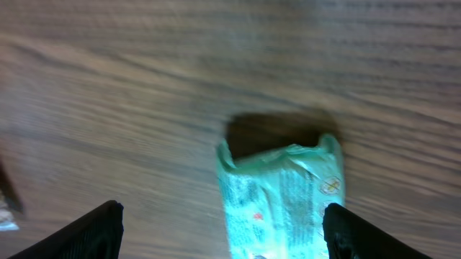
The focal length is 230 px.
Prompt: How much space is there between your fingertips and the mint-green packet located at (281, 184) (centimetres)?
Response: 4.6cm.

